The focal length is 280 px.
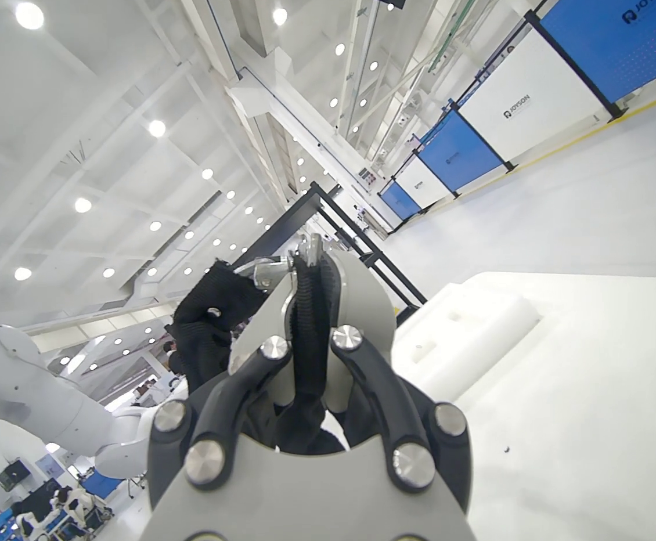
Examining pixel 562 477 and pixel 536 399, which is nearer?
pixel 562 477

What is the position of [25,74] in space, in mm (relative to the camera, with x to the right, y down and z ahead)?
(-2708, -1766, 2143)

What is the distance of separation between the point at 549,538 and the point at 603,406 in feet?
0.390

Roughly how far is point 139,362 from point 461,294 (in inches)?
261.62

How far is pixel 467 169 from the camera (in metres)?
3.801

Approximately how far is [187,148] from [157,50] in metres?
1.716

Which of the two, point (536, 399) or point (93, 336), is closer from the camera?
point (536, 399)

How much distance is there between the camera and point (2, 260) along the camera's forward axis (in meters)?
3.250

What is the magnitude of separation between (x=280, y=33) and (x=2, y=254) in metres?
4.751

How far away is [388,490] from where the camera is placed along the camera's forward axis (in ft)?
0.180

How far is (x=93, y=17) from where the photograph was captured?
223.4 cm

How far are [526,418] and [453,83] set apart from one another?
6.460m

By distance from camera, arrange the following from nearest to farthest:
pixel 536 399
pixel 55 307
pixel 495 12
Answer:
pixel 536 399, pixel 495 12, pixel 55 307

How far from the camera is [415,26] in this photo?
16.013 feet

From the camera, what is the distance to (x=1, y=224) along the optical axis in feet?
9.408

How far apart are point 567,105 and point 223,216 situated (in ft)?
19.851

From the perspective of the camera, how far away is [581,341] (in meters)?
0.299

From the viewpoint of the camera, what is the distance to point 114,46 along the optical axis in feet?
8.422

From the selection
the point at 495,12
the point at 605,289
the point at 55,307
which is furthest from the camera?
the point at 55,307

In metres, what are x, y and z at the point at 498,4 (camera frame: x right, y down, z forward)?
(2.350, -3.663, 3.669)

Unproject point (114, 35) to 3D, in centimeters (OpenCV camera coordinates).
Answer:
(-210.8, -232.1, 248.8)

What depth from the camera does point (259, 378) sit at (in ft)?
0.258
